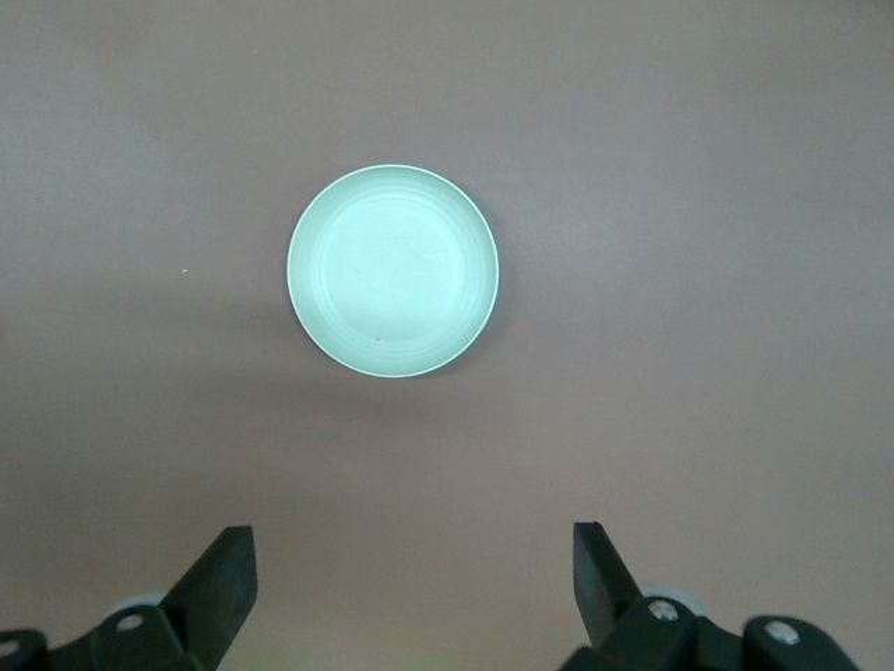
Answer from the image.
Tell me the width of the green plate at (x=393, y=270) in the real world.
0.228 m
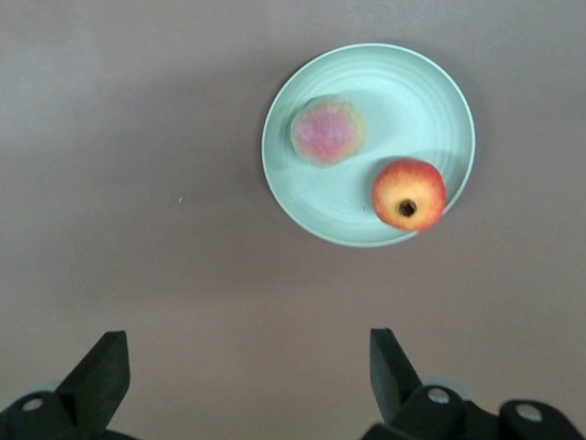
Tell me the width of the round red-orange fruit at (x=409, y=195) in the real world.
0.072 m
